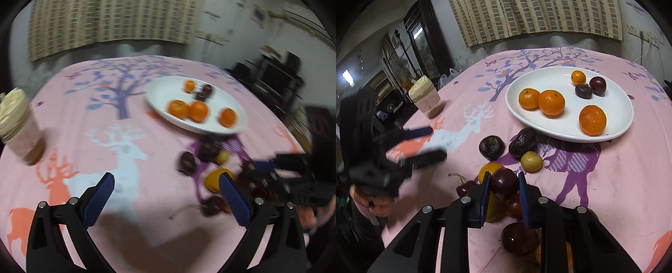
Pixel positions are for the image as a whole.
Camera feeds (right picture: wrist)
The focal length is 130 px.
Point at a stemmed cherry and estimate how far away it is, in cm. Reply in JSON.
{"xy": [464, 188], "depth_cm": 14.5}
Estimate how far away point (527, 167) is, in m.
0.152
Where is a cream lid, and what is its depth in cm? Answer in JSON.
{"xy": [425, 95], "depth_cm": 29.3}
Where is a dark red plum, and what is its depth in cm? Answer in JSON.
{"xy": [597, 83], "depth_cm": 19.4}
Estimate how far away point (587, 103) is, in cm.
20.6
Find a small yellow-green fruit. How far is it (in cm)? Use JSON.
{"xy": [531, 161], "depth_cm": 15.0}
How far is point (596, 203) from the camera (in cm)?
10.9
